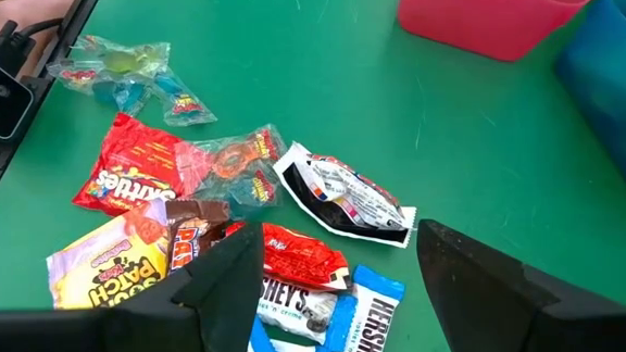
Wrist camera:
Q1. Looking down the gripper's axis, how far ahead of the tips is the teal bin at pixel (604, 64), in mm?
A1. 162 millimetres

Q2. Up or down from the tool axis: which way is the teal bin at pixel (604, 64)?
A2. Up

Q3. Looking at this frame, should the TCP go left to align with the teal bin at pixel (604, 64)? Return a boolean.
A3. False

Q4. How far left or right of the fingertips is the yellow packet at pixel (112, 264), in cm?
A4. 13.0 centimetres to the left

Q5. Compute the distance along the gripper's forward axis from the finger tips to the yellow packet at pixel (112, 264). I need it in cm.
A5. 9.0 centimetres

